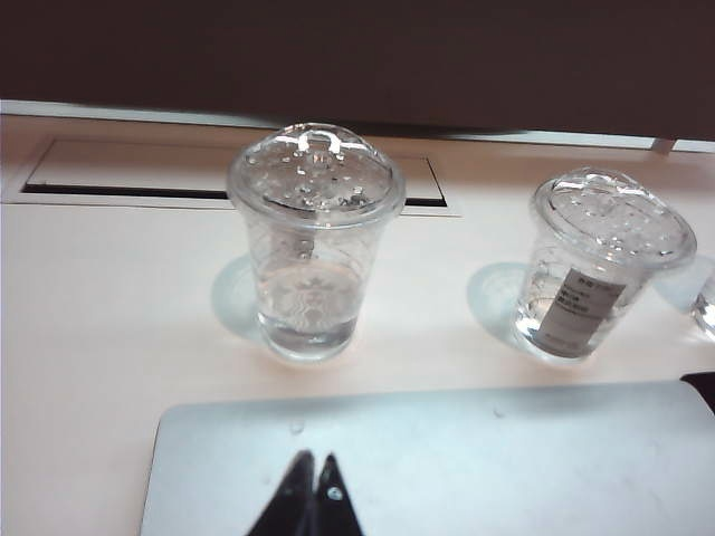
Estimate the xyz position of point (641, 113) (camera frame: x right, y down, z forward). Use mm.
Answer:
(325, -185, 602)

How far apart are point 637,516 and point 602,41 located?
469 mm

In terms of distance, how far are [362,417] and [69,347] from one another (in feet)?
0.621

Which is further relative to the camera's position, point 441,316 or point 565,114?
point 565,114

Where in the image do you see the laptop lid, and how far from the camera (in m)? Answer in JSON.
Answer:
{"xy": [447, 458], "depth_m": 0.269}

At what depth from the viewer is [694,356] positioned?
379 millimetres

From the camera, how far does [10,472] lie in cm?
25.6

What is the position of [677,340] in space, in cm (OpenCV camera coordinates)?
(23.8, 5.4, 39.1)

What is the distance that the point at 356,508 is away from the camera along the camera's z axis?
0.798ft

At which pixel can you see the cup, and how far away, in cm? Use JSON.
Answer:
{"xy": [314, 239], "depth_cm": 25.4}

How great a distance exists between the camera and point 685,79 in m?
0.576

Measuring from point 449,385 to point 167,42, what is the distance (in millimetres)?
412

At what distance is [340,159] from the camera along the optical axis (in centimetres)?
28.7

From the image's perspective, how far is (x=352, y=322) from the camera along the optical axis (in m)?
0.328

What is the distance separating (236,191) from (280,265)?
0.149 ft

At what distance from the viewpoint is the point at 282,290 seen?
288 mm

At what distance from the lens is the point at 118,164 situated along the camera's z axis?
479 millimetres

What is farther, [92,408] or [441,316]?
[441,316]

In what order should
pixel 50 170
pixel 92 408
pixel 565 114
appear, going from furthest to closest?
pixel 565 114 → pixel 50 170 → pixel 92 408
